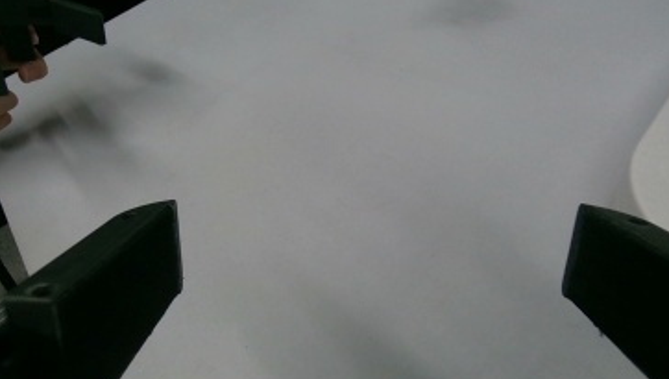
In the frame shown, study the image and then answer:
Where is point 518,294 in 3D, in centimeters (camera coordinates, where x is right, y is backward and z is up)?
(7.4, -16.2, -4.2)

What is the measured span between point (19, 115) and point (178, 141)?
0.24m

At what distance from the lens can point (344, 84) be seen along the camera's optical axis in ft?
0.94

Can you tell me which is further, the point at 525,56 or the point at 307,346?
the point at 525,56

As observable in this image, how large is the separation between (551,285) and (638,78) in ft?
0.45

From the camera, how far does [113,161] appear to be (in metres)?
0.30

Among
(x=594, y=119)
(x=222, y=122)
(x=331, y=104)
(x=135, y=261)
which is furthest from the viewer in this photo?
(x=222, y=122)

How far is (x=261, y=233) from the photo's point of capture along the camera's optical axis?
0.719ft

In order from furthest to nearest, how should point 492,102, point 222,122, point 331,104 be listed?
1. point 222,122
2. point 331,104
3. point 492,102

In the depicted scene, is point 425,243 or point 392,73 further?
point 392,73

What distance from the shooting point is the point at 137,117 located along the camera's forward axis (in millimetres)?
338

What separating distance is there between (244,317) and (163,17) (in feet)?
1.40

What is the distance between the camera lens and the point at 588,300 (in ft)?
0.28

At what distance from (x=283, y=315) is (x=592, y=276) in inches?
5.22

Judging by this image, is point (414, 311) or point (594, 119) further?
point (594, 119)

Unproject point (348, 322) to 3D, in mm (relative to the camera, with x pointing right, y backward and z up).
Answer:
(6, -175, -58)

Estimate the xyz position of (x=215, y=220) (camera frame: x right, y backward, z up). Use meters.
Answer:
(-0.070, -0.235, -0.018)

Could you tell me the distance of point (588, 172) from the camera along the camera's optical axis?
7.43 inches

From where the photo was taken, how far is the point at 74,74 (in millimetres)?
438

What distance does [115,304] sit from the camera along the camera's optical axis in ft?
0.22

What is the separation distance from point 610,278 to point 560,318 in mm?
84

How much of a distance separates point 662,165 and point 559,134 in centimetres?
6.3

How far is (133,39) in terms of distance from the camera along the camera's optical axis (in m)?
0.46
